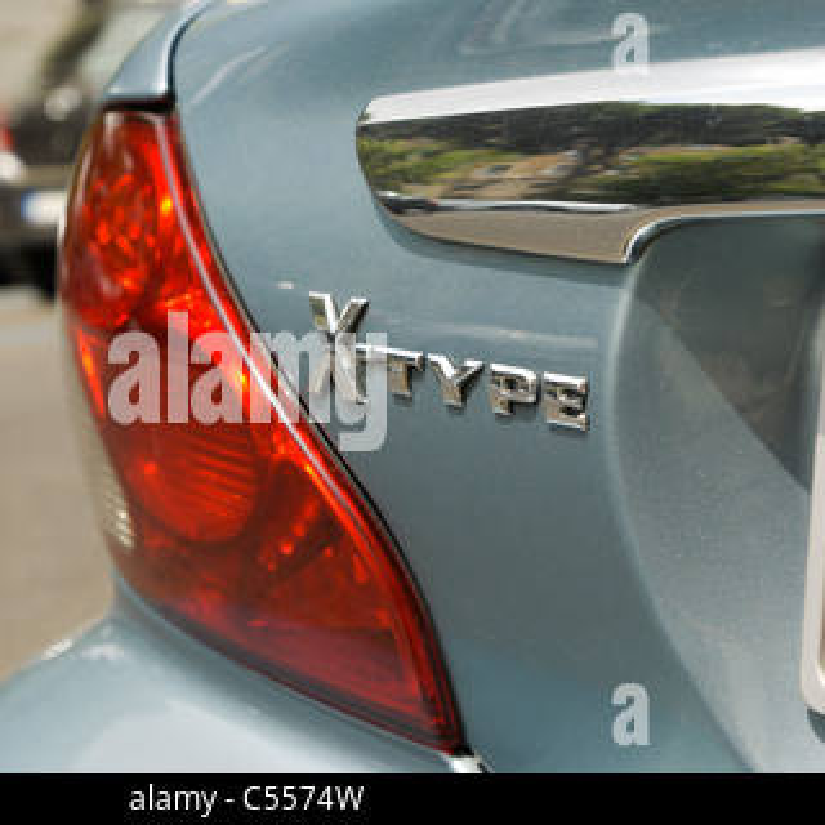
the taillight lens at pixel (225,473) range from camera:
1.3 meters
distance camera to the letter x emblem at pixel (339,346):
1.3 meters
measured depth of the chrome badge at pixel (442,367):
1.2 meters
